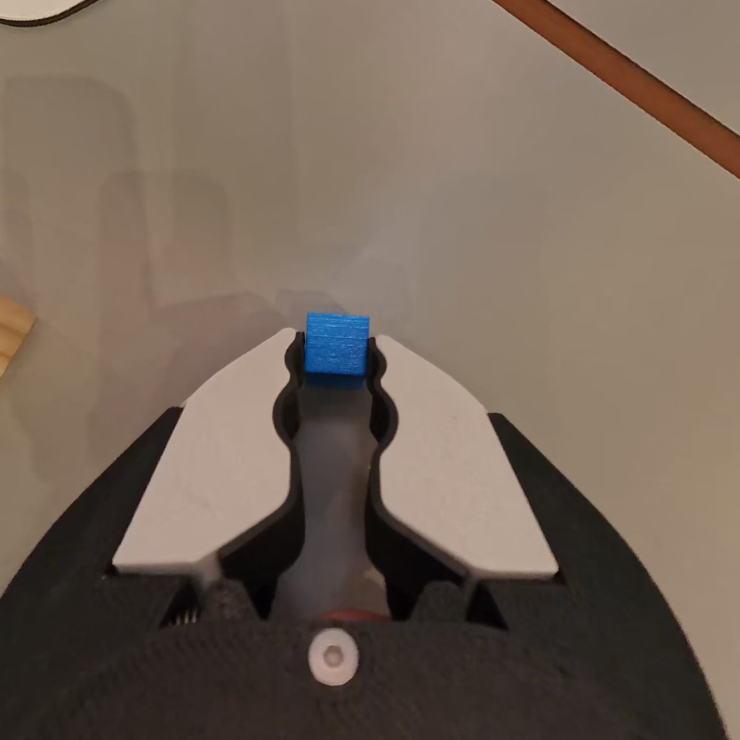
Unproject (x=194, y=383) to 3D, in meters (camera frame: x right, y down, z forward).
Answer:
(-0.063, 0.005, 0.144)

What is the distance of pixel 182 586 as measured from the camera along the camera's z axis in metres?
0.06

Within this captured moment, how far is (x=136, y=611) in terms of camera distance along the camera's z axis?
56 millimetres

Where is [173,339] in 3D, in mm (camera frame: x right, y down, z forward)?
(-72, -11, 147)

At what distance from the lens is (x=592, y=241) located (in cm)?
17.9

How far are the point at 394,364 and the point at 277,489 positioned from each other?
0.162ft

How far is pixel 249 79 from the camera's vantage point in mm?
178

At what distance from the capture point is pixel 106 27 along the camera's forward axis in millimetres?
175

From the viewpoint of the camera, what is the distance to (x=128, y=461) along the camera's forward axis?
3.05 inches

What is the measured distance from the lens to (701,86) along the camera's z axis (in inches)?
8.16

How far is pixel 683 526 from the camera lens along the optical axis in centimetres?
15.5

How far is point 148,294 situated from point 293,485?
0.11 metres

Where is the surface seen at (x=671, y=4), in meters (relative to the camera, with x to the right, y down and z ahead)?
(0.147, -0.181, 0.218)

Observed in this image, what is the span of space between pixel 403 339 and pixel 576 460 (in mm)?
74

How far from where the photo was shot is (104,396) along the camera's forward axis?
5.47 inches

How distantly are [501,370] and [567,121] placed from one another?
0.399ft
